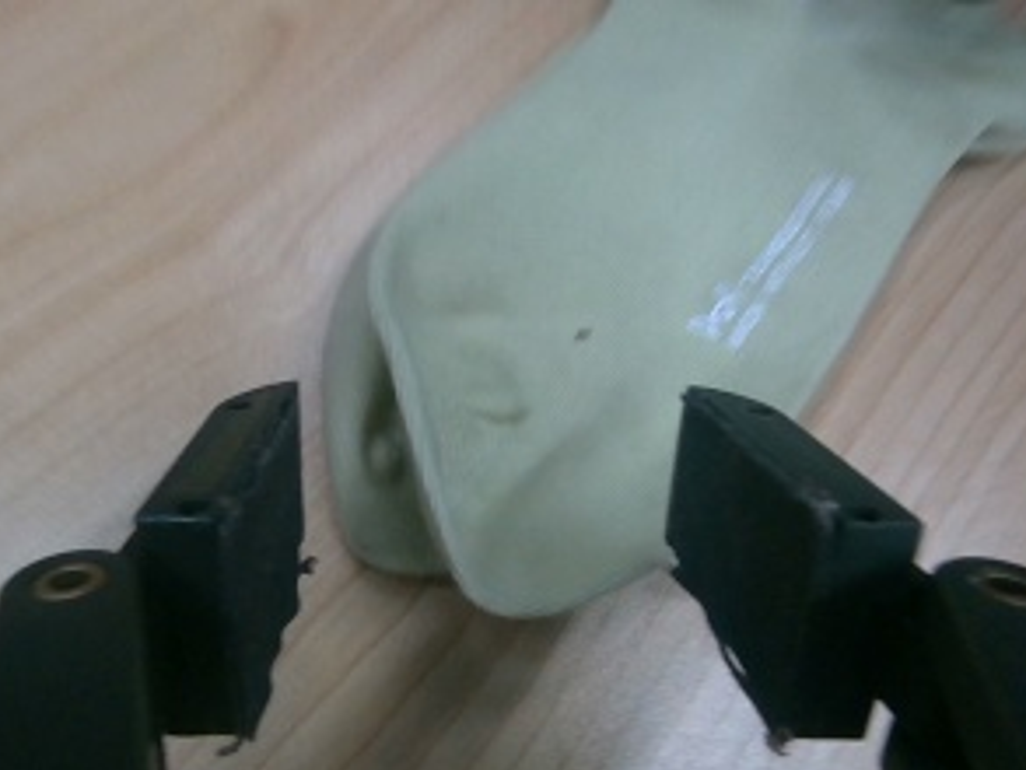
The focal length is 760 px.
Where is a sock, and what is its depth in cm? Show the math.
Pixel: (656, 264)
Edges: (491, 116), (813, 391)
Span in pixels = √((813 − 491)² + (391 − 116)²) = 423 px
True span ≈ 8.3 cm
Distance = focal length × true span ÷ span in pixels = 760 × 8.3 ÷ 423 = 14.9 cm
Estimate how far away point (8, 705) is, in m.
0.054
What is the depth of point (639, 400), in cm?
13.3
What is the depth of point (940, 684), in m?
0.064
